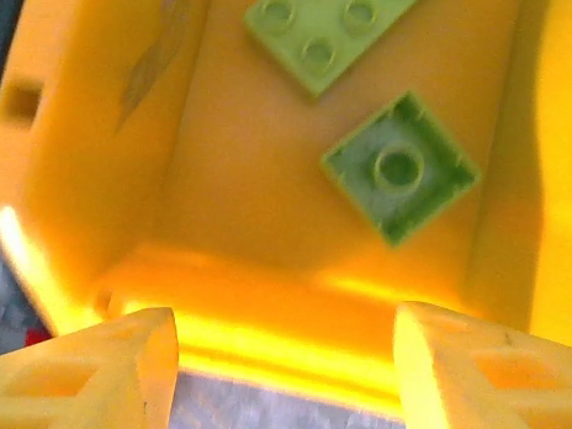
Q1. Of left or right, which half of the picture lacks the upturned yellow-green square brick at (400, 167)?
A1. left

Q2. Turning the image 90 degrees clockwise, in which half would the upturned yellow-green square brick at (400, 167) land, top or bottom?
A2. bottom

